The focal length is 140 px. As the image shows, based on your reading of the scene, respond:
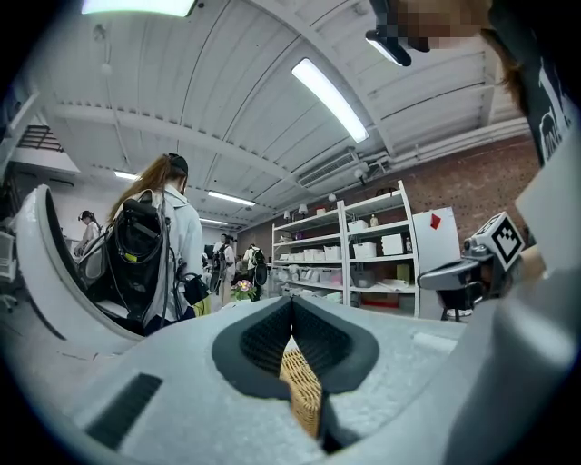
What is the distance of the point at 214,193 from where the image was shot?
9.727 feet

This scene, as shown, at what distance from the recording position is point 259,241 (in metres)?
5.52

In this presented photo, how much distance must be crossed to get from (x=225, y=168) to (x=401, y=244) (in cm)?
345.4

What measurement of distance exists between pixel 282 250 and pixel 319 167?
2.57 m

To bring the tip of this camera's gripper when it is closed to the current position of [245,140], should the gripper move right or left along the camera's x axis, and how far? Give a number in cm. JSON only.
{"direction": "left", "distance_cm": 77.2}

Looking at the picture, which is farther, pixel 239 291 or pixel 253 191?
pixel 253 191

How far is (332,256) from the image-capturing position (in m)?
2.24

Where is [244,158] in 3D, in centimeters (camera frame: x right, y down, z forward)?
(-83.2, -127.4, 223.8)

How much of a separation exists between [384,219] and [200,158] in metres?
3.74

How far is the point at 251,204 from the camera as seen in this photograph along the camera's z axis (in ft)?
11.87

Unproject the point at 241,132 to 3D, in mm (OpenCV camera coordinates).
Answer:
(-794, -1547, 1845)

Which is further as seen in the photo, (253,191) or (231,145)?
(253,191)

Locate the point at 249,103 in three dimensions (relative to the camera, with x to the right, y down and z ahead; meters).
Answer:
(-0.552, -1.657, 1.395)

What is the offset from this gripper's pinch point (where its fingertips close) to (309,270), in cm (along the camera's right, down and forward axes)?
(33.8, 73.0, 243.4)

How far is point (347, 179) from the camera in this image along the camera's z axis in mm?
2662

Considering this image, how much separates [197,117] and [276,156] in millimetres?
1506

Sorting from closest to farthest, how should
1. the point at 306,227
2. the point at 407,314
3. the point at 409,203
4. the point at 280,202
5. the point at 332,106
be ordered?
the point at 332,106 < the point at 407,314 < the point at 409,203 < the point at 306,227 < the point at 280,202

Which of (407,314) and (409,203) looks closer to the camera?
(407,314)

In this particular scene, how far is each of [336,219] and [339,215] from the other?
0.54m

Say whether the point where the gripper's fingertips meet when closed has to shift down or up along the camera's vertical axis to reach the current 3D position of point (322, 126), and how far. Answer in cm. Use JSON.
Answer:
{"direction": "up", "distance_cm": 163.3}

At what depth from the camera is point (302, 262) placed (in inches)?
105.58

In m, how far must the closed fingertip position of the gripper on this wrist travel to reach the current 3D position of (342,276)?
2.22

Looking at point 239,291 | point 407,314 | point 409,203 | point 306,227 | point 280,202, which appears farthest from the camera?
point 280,202

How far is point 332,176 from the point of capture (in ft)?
8.54

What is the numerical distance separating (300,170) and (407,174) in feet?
6.79

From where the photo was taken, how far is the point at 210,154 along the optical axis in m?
2.24

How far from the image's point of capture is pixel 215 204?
4415mm
